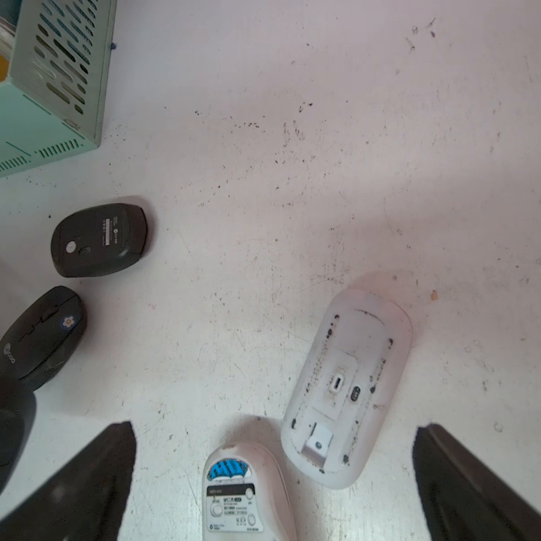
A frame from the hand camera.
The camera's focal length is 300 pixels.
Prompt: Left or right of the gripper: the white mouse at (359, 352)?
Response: right

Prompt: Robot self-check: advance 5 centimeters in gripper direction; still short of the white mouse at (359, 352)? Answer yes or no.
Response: yes

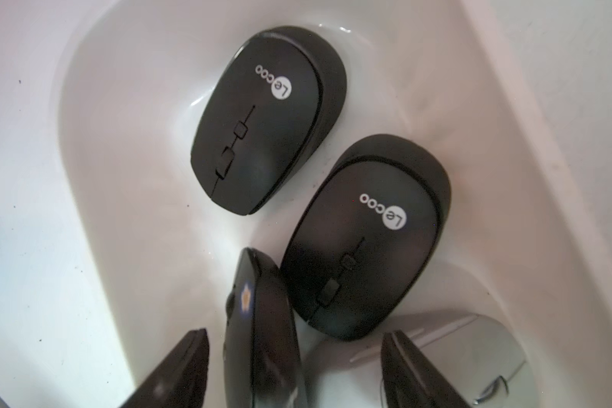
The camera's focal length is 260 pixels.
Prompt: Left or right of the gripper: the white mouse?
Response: right

